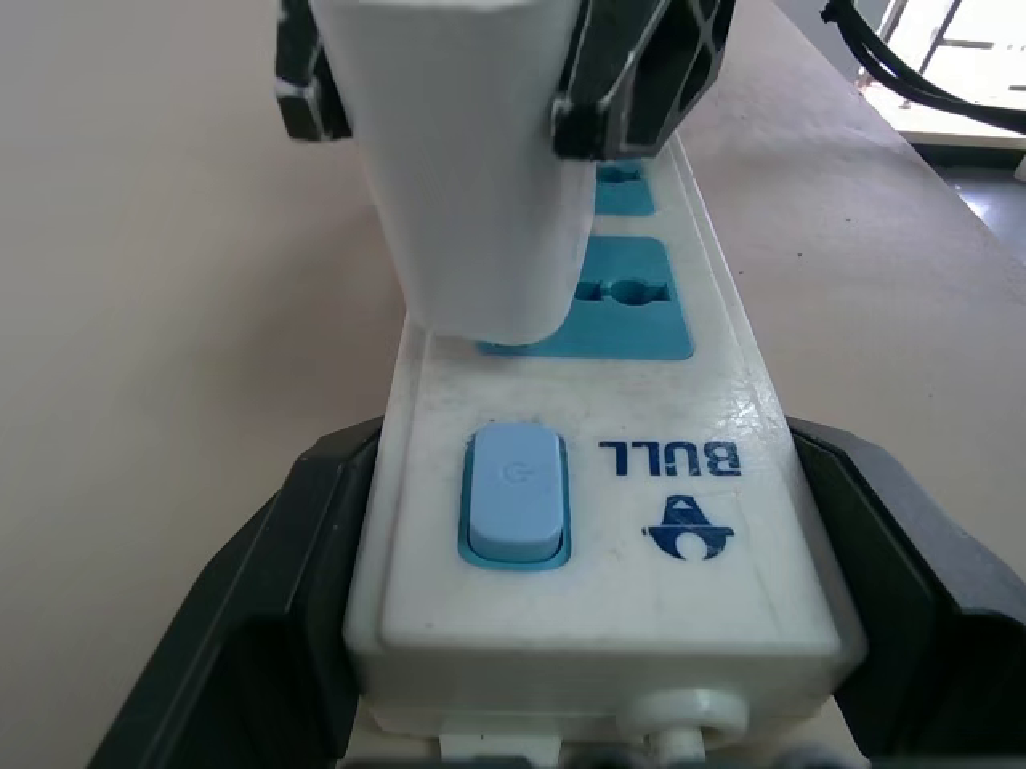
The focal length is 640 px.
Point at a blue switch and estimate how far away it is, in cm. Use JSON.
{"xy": [515, 521], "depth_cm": 7.2}
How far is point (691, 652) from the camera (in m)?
0.07
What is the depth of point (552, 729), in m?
0.08
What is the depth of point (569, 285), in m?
0.09
